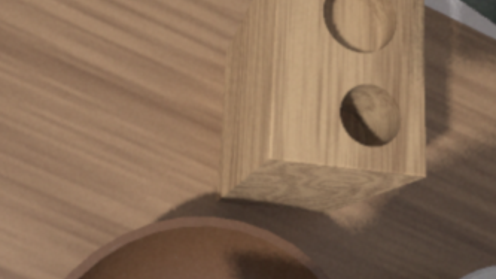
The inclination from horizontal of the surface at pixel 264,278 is 51 degrees.
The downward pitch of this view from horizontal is 69 degrees.
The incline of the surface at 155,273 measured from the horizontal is 42 degrees.
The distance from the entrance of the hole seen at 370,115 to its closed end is 0.9 inches.
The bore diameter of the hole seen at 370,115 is 0.7 inches.
